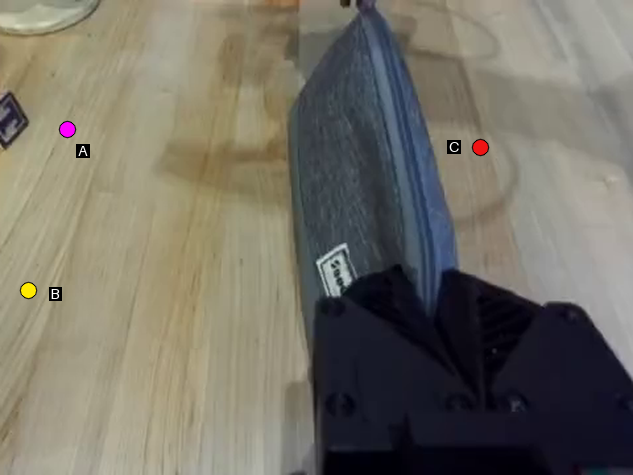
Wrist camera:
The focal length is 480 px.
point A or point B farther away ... Point A.
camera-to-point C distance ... 349 millimetres.
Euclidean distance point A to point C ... 296 millimetres.
